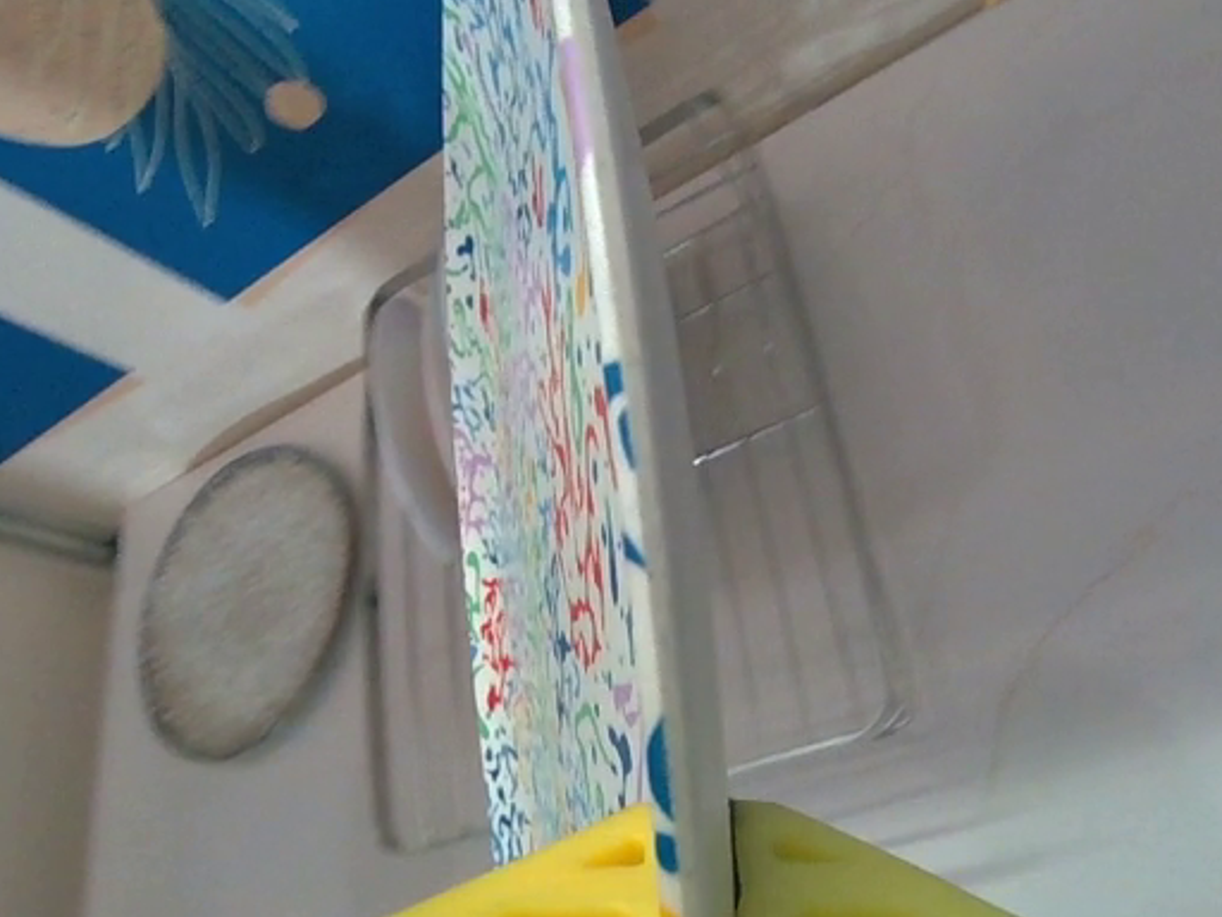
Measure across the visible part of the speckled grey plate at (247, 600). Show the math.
True size: about 27.2 cm
Edge pixels: (193, 757), (297, 447)
Apparent size = sqrt((297 - 193)^2 + (757 - 447)^2) = 327 px
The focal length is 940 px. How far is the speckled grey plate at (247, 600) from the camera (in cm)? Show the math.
Distance = focal length * true size / apparent size = 940 * 27.2 / 327 = 78.2 cm
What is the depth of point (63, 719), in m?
0.91
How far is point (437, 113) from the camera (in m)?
0.64
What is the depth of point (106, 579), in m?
1.00
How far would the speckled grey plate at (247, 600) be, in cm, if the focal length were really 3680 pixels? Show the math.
Distance = focal length * true size / apparent size = 3680 * 27.2 / 327 = 306.1 cm
